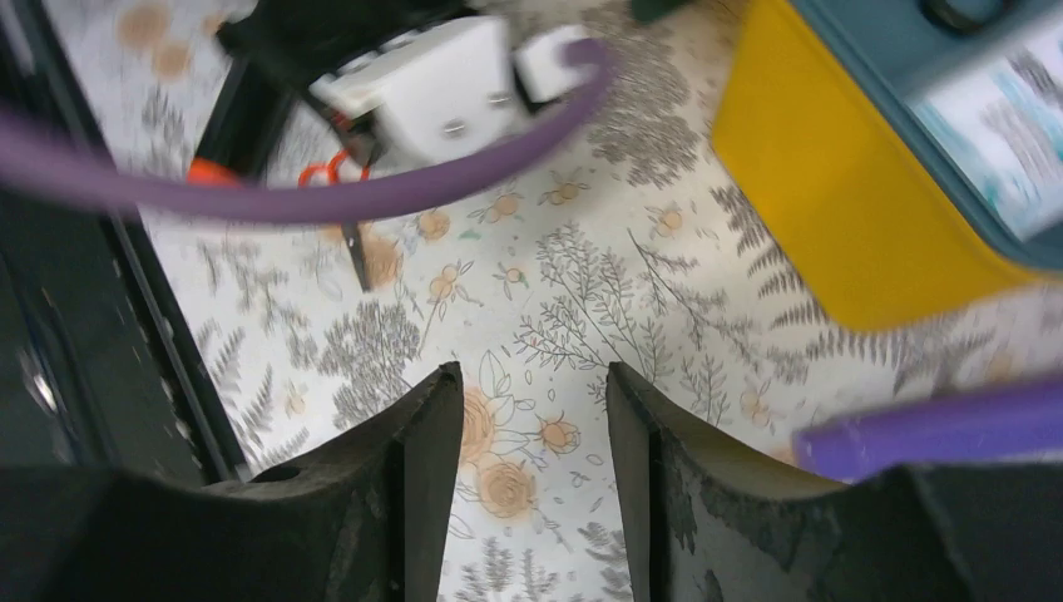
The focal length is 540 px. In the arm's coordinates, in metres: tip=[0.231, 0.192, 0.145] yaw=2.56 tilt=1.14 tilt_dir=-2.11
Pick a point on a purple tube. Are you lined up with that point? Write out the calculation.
Purple tube: pixel (990, 423)
Where the gripper would land if it went straight down: (564, 412)
Offset right in the picture ~ 0.190 m
Offset up in the picture ~ -0.010 m
Picture right, in the arm's axes = (cos(yaw), sin(yaw)) = (cos(2.56), sin(2.56)) = (-0.836, 0.549)
Picture up, in the arm's axes = (-sin(yaw), cos(yaw)) = (-0.549, -0.836)
Move = offset right * picture right + offset up * picture up = 0.190 * (-0.836, 0.549) + (-0.010) * (-0.549, -0.836) = (-0.153, 0.113) m
Target = tip + move = (0.231, 0.192) + (-0.153, 0.113) = (0.078, 0.305) m
Distance to move = sqrt((-0.153)**2 + 0.113**2) = 0.190 m
Lined up (within 0.02 m)? 0.190 >= 0.02, so no
